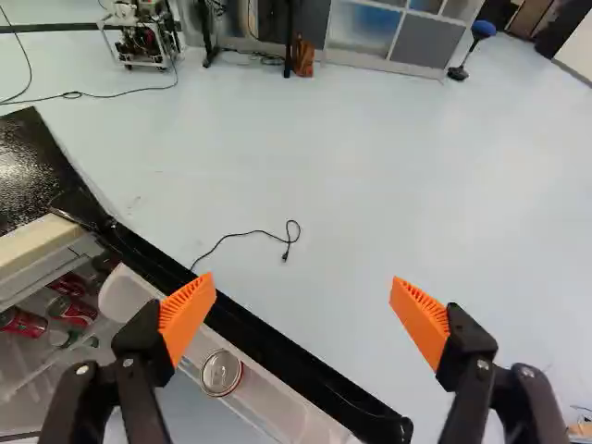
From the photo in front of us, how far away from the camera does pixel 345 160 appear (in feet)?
5.802

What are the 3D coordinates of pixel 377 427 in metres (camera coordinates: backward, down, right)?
(-0.226, 0.202, 0.076)

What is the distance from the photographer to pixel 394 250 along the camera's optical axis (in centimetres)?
134.4

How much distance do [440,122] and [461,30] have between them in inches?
55.92

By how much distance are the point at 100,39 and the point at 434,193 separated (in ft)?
13.564

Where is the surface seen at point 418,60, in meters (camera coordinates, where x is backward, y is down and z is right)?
(-2.855, -2.264, 1.499)

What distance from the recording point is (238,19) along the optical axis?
8.395 ft

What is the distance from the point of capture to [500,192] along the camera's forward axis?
1726 millimetres

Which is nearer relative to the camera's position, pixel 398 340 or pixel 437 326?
pixel 437 326

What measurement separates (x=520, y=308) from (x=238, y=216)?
169.3 centimetres

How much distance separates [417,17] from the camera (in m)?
2.512

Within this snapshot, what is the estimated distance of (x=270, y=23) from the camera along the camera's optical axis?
2.568 m

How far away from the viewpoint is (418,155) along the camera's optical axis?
1.900 meters

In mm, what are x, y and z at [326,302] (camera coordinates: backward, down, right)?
(-1124, 352, 110)

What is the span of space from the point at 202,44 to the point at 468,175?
335.3cm

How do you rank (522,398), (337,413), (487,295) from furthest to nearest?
1. (487,295)
2. (337,413)
3. (522,398)

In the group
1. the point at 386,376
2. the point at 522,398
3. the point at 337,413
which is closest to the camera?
the point at 522,398

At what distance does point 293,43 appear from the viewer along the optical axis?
96.89 inches

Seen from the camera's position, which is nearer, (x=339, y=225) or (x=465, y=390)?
(x=465, y=390)

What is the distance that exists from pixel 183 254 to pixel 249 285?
0.396 metres

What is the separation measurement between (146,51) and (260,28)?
1325mm

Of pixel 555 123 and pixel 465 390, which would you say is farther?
pixel 555 123

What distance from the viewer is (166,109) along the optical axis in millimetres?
1889
